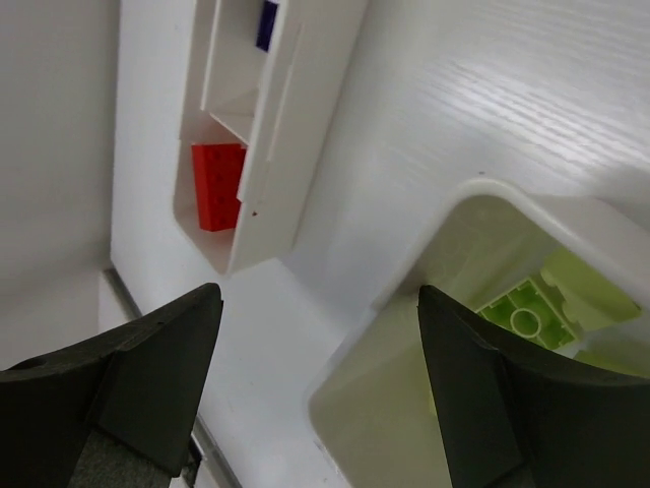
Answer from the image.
Seen from the camera, the surface at (280, 421) lies at a depth of 14.8 inches.
Comparing the surface at (374, 84) and the surface at (478, 270), the smaller distance from the camera belongs to the surface at (478, 270).
Out of the surface at (30, 288) and the surface at (134, 69), the one further from the camera is the surface at (30, 288).
Depth-wise, of the surface at (155, 116) and the surface at (204, 39), the nearer is the surface at (204, 39).
The distance from the surface at (374, 84) to the surface at (204, 39) is 4.9 inches.
A string stretched from the surface at (280, 421) to the surface at (30, 288) would measure 21.0 inches.
The direct distance between the surface at (155, 116) and the surface at (478, 270) works out to 17.2 inches.
